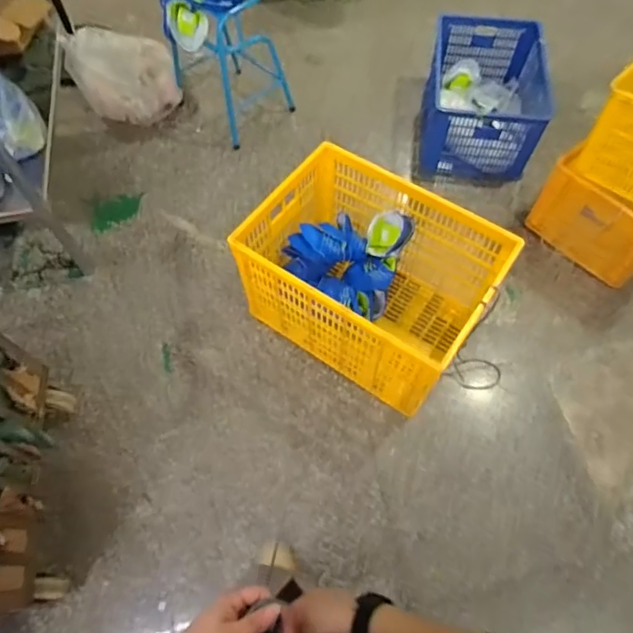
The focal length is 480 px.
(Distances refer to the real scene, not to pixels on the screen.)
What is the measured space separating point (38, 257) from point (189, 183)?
0.631m

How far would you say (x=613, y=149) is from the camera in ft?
4.743

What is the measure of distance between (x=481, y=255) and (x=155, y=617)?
133.4cm

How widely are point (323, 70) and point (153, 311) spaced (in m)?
1.496

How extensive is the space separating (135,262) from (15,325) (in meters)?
0.447

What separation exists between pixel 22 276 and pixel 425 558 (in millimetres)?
1638

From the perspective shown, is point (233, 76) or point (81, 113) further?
point (233, 76)

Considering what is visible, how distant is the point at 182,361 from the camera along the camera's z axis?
1.540 meters

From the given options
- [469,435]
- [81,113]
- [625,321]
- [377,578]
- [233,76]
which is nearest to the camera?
[377,578]

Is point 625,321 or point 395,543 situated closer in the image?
point 395,543

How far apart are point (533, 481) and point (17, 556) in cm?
131.7

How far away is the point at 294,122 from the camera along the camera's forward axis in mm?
2130

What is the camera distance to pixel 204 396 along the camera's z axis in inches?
58.48

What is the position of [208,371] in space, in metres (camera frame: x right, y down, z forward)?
(-0.344, 0.176, 1.531)

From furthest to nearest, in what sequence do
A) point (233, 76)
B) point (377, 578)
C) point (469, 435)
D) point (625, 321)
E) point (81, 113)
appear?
point (233, 76)
point (81, 113)
point (625, 321)
point (469, 435)
point (377, 578)

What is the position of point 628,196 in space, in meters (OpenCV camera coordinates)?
(0.994, -0.383, 1.521)

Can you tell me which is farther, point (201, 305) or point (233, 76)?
point (233, 76)

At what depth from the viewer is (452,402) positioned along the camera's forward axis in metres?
1.480

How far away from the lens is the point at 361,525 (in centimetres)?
130.7

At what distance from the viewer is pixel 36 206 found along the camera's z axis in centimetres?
143.4

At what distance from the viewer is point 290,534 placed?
131.8 cm

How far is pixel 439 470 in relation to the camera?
4.582 ft

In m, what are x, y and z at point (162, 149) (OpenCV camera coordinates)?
(-0.662, -0.717, 2.050)
